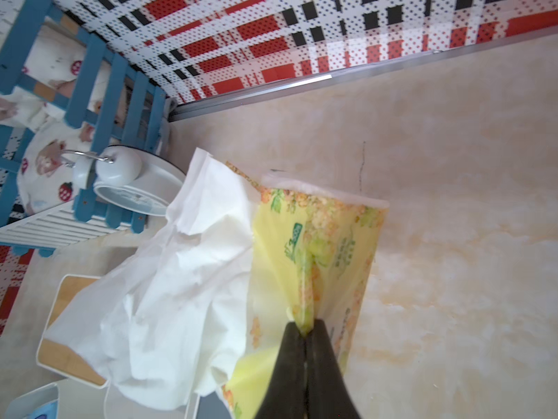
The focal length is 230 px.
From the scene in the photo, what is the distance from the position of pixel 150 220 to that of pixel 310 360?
446mm

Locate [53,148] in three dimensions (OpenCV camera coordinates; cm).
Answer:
(-40.6, -10.4, 46.8)

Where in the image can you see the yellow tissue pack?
(327, 247)

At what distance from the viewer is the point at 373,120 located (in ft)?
1.008

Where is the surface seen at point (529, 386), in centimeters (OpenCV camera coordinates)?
(20.4, 13.5, 17.3)

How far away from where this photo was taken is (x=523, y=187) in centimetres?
20.9

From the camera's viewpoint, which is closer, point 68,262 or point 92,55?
point 92,55

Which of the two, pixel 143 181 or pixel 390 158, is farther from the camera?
pixel 143 181

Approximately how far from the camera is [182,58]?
1.417ft

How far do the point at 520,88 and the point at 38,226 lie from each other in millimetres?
695

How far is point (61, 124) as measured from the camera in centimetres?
48.9

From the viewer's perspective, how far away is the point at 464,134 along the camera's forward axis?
0.814 ft

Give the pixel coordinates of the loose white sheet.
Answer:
(169, 290)

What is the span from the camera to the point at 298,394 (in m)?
0.062

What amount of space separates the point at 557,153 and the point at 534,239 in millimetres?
86

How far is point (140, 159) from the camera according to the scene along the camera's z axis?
1.088 ft

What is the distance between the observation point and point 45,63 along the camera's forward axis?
0.401 meters

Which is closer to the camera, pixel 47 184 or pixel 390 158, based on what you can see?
pixel 390 158

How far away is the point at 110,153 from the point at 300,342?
336 mm
